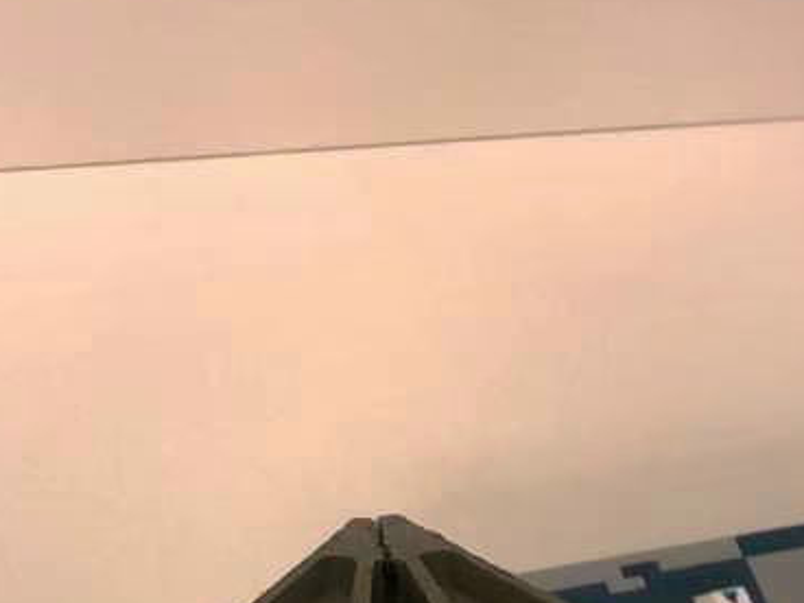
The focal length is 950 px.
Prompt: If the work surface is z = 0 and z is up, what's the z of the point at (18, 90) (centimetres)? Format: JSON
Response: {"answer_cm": 5.9}

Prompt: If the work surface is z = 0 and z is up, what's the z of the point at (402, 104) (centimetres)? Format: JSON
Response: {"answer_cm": 2.9}

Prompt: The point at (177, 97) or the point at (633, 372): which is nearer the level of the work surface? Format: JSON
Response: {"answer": "point at (633, 372)"}

